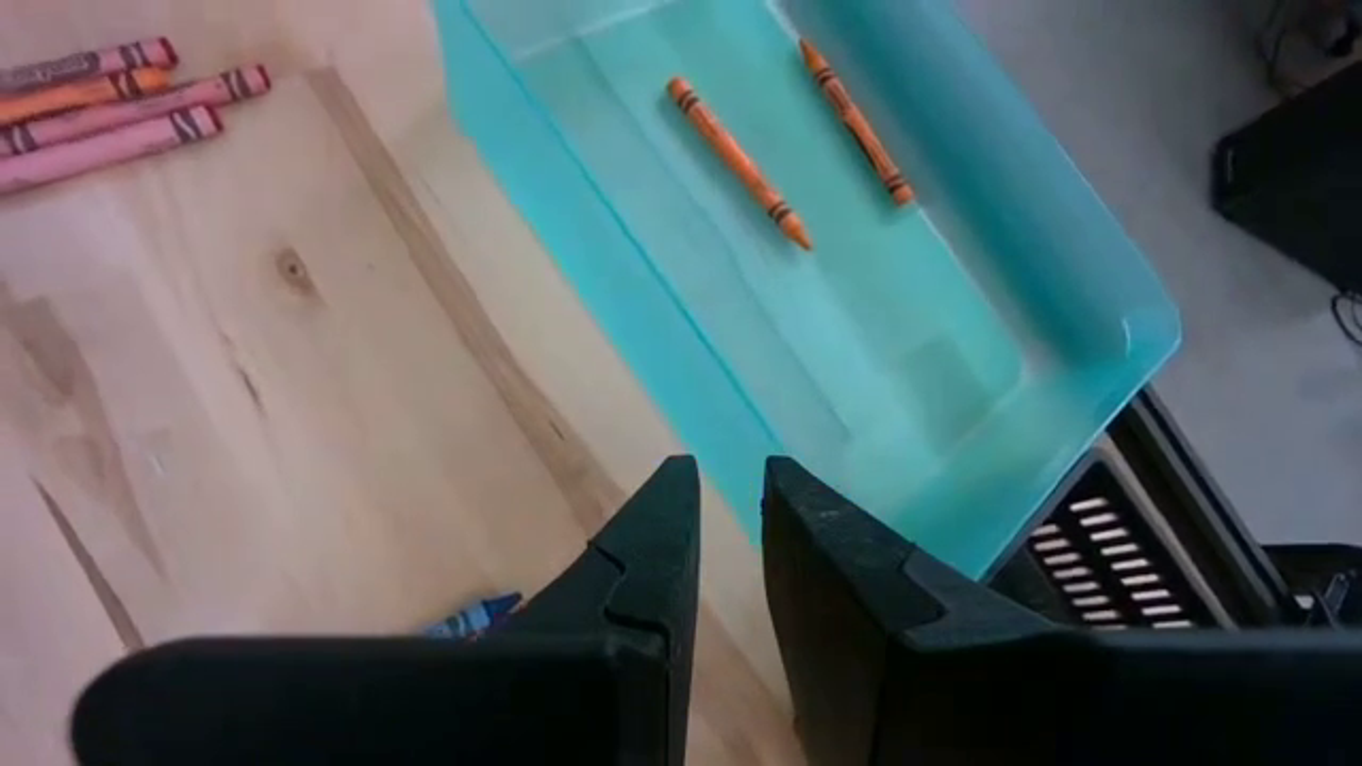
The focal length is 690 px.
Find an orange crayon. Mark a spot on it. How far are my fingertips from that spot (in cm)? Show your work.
Where the fingertips would meet: pixel (744, 495), depth ≈ 10.9 cm
Orange crayon: pixel (720, 139), depth ≈ 28.9 cm
Ahead = object depth − fingertip depth = 28.9 − 10.9 = 18.0 cm
Right of the fingertips ≈ 0.8 cm
Down from the fingertips ≈ -11.8 cm
Straight-line distance = √(ahead² + right² + down²) = √(18.0² + 0.8² + (-11.8)²) = 21.5 cm
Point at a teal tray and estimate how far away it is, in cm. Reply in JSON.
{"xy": [924, 358], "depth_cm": 30.2}
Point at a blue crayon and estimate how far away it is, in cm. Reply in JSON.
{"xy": [471, 618], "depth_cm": 20.8}
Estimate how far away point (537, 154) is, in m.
0.212
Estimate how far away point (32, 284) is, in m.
0.198
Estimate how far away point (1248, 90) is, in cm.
213.2
